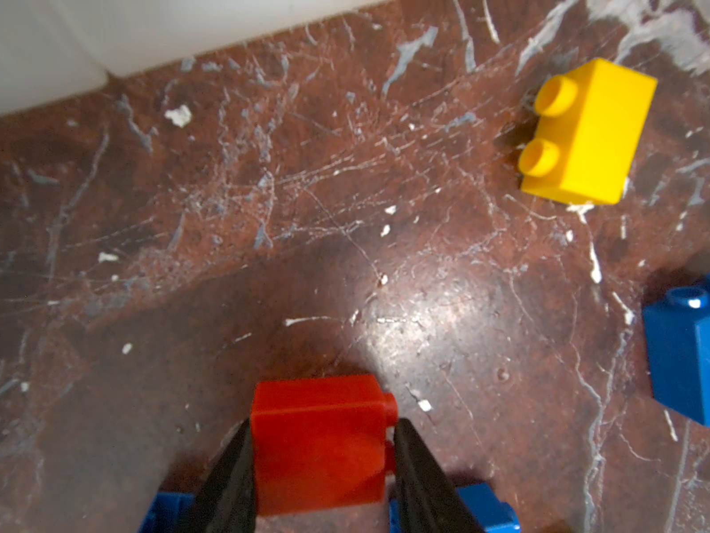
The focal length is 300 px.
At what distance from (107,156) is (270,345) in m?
0.068

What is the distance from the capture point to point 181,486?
0.095 m

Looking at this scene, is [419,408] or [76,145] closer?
[76,145]

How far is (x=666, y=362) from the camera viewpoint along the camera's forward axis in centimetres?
11.9

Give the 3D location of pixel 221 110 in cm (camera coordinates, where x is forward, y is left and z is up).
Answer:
(7.9, 3.7, 4.0)

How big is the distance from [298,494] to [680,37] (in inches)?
6.98

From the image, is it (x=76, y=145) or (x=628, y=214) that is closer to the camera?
(x=76, y=145)

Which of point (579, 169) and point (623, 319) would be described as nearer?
point (579, 169)

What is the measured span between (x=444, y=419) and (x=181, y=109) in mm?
125

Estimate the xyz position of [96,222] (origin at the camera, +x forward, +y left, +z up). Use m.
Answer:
(0.077, 0.072, 0.012)

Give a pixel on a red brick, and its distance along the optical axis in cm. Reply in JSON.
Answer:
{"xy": [315, 461], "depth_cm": 8.5}

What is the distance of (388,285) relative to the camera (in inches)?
3.86

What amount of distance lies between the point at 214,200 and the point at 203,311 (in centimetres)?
3.1

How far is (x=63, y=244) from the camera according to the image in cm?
7.6

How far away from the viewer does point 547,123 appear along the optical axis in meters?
0.092

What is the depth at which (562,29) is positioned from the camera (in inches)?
3.78

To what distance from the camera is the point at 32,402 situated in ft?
0.265

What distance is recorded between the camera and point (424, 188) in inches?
3.75
